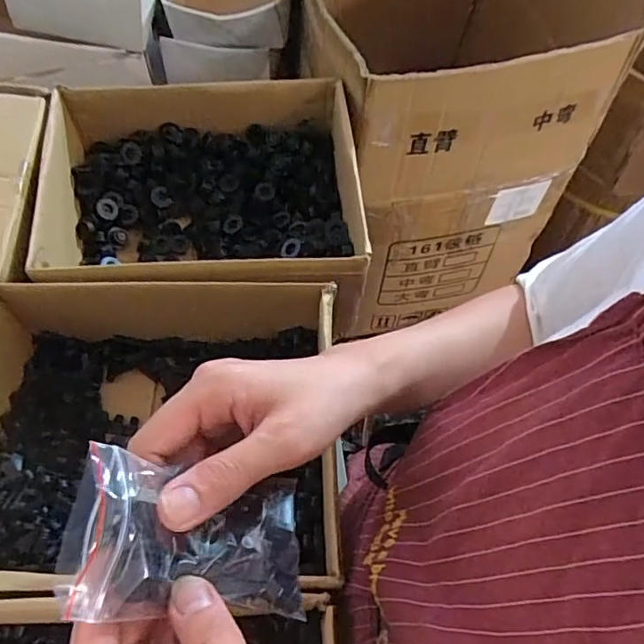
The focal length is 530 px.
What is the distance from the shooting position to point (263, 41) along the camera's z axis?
71.4 centimetres

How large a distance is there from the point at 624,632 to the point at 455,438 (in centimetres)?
11.4

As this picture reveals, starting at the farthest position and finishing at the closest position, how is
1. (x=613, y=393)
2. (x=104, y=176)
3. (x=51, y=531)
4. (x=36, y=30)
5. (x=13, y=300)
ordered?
(x=36, y=30)
(x=104, y=176)
(x=13, y=300)
(x=51, y=531)
(x=613, y=393)

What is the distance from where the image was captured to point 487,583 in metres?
0.22

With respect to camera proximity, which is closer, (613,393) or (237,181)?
(613,393)

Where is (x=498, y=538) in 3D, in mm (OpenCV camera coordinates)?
(77, 96, 227)

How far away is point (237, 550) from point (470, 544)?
108 mm

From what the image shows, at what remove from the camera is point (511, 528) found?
22.2 cm

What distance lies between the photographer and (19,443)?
453 mm

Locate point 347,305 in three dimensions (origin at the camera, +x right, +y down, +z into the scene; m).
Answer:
(0.024, -0.014, 0.535)

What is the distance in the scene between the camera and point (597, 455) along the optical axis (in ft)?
0.67

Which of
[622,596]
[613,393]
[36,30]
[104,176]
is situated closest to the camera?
[622,596]

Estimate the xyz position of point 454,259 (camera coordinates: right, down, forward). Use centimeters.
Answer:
(19.4, -8.7, 80.4)

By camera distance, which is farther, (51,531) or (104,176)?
(104,176)

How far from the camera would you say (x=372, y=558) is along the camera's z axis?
0.909 feet

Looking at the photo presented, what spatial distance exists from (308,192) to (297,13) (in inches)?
12.05

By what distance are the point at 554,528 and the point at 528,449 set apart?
3.4cm

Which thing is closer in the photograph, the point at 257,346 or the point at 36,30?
the point at 257,346

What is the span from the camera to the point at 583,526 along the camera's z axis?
200 millimetres

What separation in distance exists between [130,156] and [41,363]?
0.25 meters

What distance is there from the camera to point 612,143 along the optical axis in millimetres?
866

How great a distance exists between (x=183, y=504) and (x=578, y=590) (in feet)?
0.52

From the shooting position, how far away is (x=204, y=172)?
0.63m
